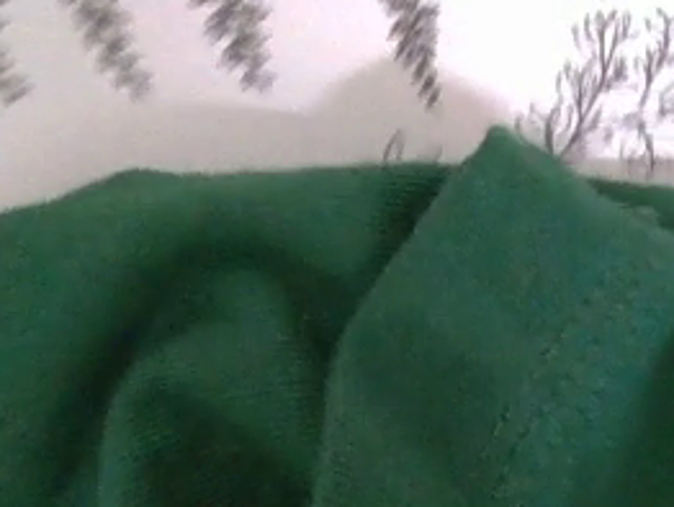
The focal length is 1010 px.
What's the camera's distance to the spot at pixel (x=518, y=24)? Use a full sentence.
Along the camera's viewing axis, the spot at pixel (x=518, y=24) is 108mm out.
Q: distance between the spot at pixel (x=487, y=75) and the spot at pixel (x=343, y=158)? Use a full sentence.
The real-world distance between the spot at pixel (x=487, y=75) and the spot at pixel (x=343, y=158) is approximately 18mm.
From where this photo was taken, how far away is the spot at pixel (x=487, y=75)? Use a full sentence.
Seen from the camera, the spot at pixel (x=487, y=75) lies at a depth of 108mm.
What depth does the camera see the spot at pixel (x=484, y=124) at? Use a full sentence.
In camera coordinates, the spot at pixel (x=484, y=124) has a depth of 108mm.
How far does the spot at pixel (x=343, y=158) lie from the point of view of this shot? Use a full sentence.
Looking through the camera, the spot at pixel (x=343, y=158) is about 108mm away.
What's the distance to the spot at pixel (x=199, y=14) from the camera position? Use a full sentence.
The scene depth at the spot at pixel (x=199, y=14) is 109mm.
